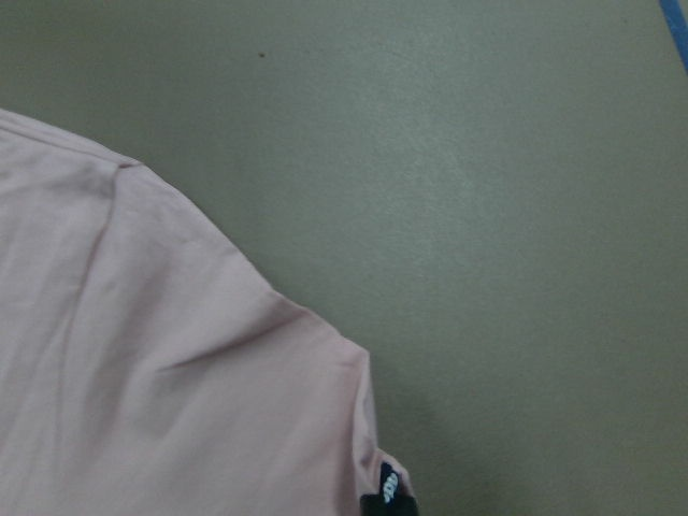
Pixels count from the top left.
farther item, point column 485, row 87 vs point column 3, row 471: Point column 485, row 87.
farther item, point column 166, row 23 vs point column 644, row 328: Point column 166, row 23.
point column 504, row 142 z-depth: 9.3in.
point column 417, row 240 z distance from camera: 8.6in.
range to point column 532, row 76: 9.8in.
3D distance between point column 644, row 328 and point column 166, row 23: 10.7in.
